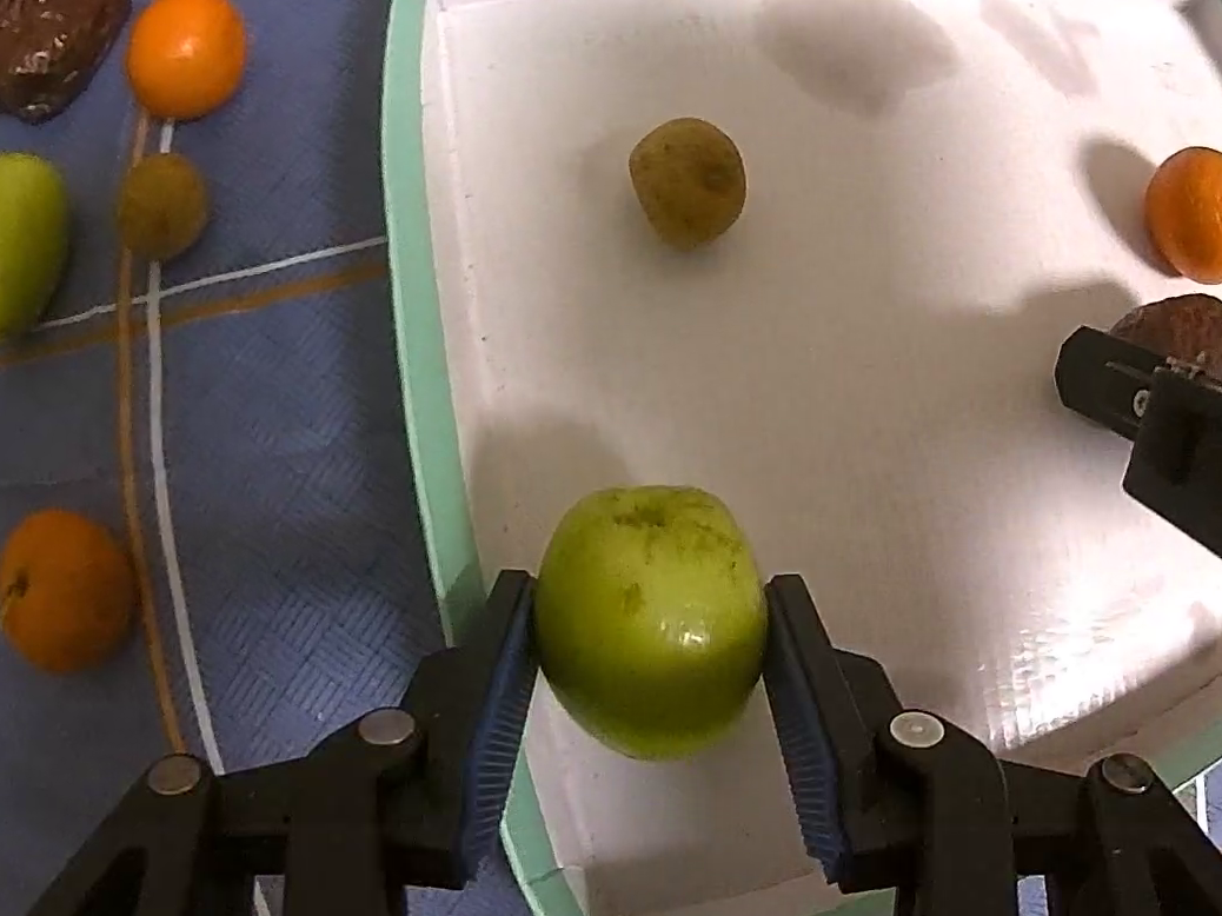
Trimming one side off the image so that the orange at x=1204, y=214 stays in, which side goes, the right or left?
(A) right (B) left
B
Would nudging the orange at x=1204, y=214 rightward in the camera's view give it more room from the small brown fruit at x=159, y=203?
(A) no (B) yes
B
If a robot wrongly reported which side of the small brown fruit at x=159, y=203 the green fruit at x=650, y=619 is on, what did it report, left or right?
(A) left (B) right
A
